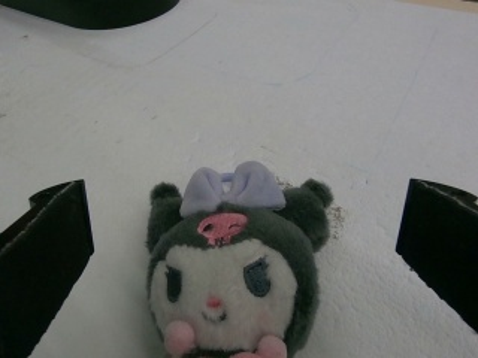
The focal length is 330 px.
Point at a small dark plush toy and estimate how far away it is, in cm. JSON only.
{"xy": [236, 234], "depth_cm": 11.1}
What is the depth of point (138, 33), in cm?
33.4
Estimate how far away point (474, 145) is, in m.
0.200
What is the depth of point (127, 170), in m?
0.208
